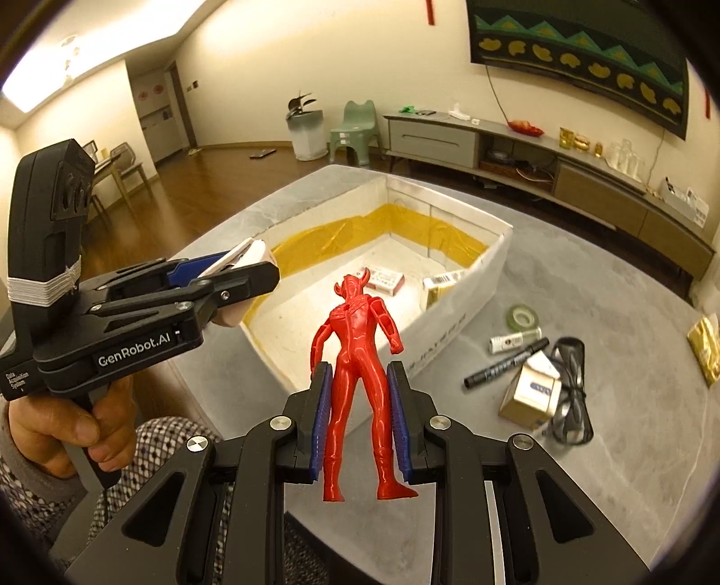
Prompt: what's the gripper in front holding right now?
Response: it's holding a red plastic figure between its two jaws.

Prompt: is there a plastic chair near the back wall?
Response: yes, a green one

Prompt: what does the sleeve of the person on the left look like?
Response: it has a small black and white checked pattern with a plain grey cuff.

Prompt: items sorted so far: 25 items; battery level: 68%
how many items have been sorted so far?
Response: 25 items

Prompt: What's the distance to the grey table near (585, 279) from the camera position? Answer in centimetres. Round it. Reply in plain English.
Response: I'd say 38 centimetres.

